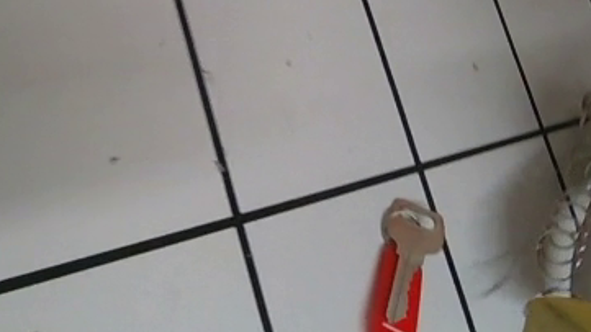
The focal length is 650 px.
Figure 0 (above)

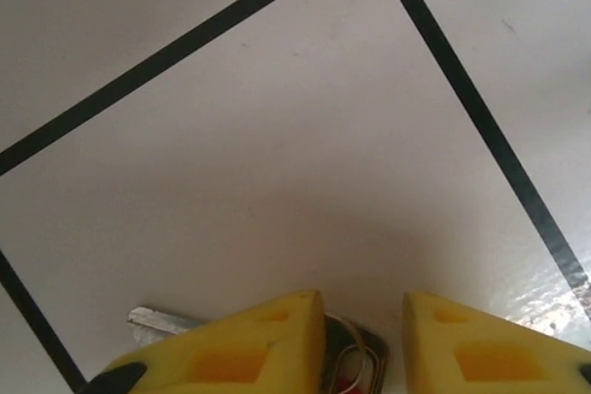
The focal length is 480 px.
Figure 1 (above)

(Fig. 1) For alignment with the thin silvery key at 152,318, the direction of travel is left.
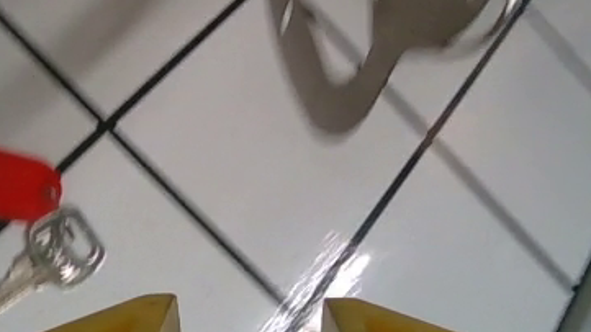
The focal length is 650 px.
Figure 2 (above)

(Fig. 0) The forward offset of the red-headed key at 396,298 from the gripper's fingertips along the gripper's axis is 127 mm.
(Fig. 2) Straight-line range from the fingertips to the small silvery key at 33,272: 134 mm.
